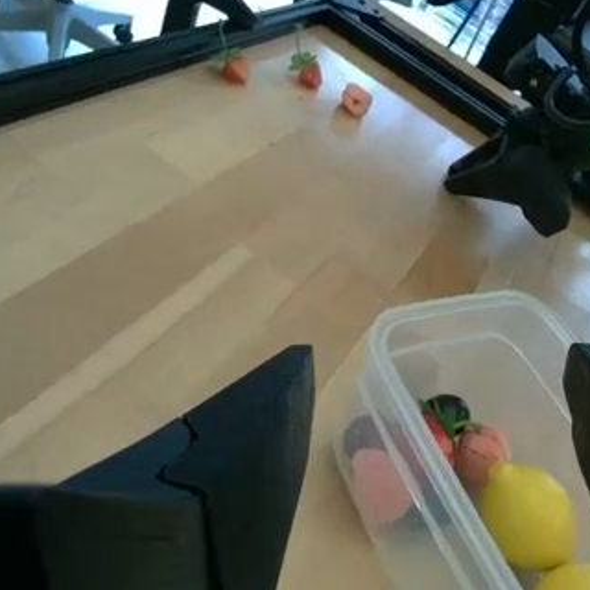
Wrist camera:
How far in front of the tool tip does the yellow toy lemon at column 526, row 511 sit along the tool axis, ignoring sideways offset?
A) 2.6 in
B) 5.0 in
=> B
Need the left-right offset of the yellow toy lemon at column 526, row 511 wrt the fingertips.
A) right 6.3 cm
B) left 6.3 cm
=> A
